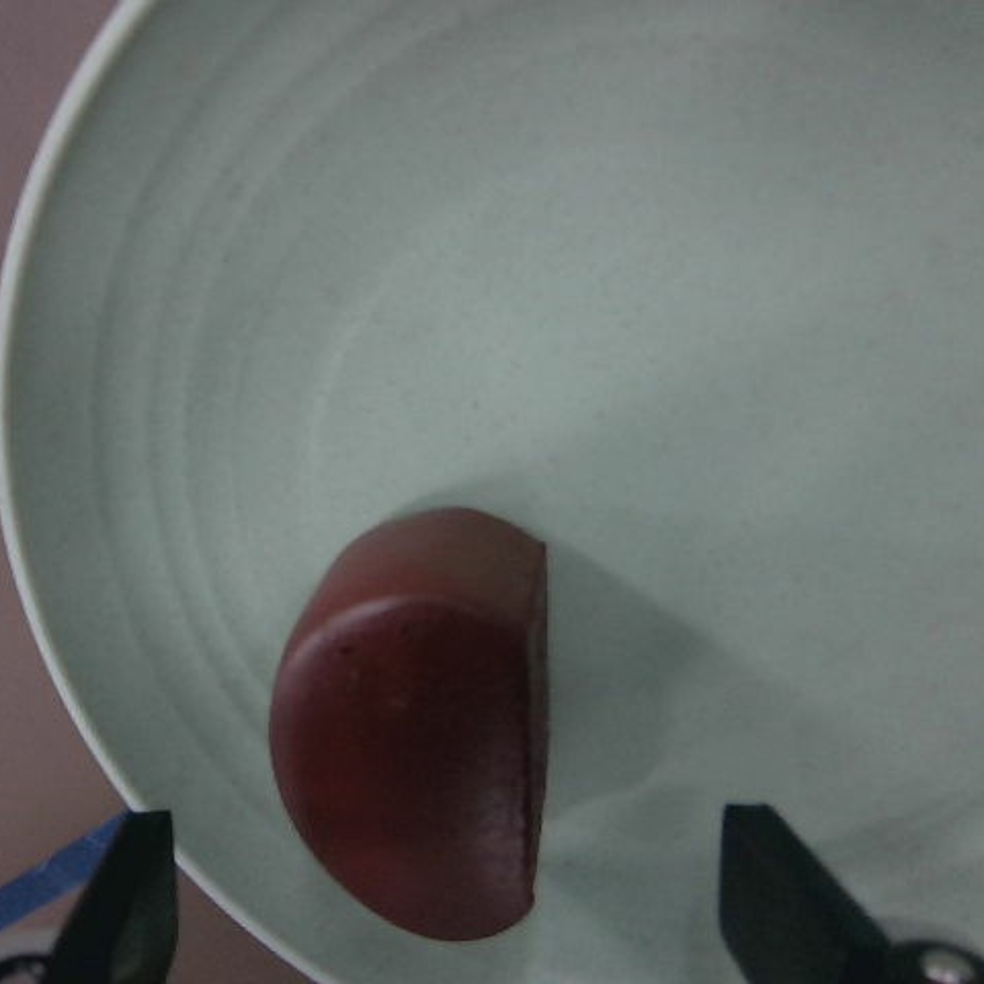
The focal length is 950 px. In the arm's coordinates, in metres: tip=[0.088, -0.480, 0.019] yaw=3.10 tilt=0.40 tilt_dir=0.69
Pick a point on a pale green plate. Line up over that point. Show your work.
Pale green plate: at (630, 310)
Going straight down, the gripper lands at: (441, 835)
Error right in the image ≈ 0.022 m
Error up in the image ≈ 0.087 m
Image right, in the arm's axes = (cos(yaw), sin(yaw)) = (cos(3.10), sin(3.10)) = (-0.999, 0.042)
Image up, in the arm's axes = (-sin(yaw), cos(yaw)) = (-0.042, -0.999)
Move = error right × image right + error up × image up = 0.022 × (-0.999, 0.042) + 0.087 × (-0.042, -0.999) = (-0.026, -0.086) m
Target = tip + move = (0.088, -0.480) + (-0.026, -0.086) = (0.062, -0.566) m
Distance to move = √((-0.026)² + (-0.086)²) = 0.090 m
Lined up before the move (within 0.02 m)? 0.090 ≥ 0.02, so no
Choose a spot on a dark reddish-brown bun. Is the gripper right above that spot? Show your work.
Dark reddish-brown bun: at (427, 720)
Going straight down, the gripper lands at: (441, 835)
Error right in the image ≈ 0.002 m
Error up in the image ≈ 0.036 m
Image right, in the arm's axes = (cos(yaw), sin(yaw)) = (cos(3.10), sin(3.10)) = (-0.999, 0.042)
Image up, in the arm's axes = (-sin(yaw), cos(yaw)) = (-0.042, -0.999)
Move = error right × image right + error up × image up = 0.002 × (-0.999, 0.042) + 0.036 × (-0.042, -0.999) = (-0.004, -0.036) m
Target = tip + move = (0.088, -0.480) + (-0.004, -0.036) = (0.084, -0.516) m
Distance to move = √((-0.004)² + (-0.036)²) = 0.036 m
Lined up (within 0.02 m)? 0.036 ≥ 0.02, so no
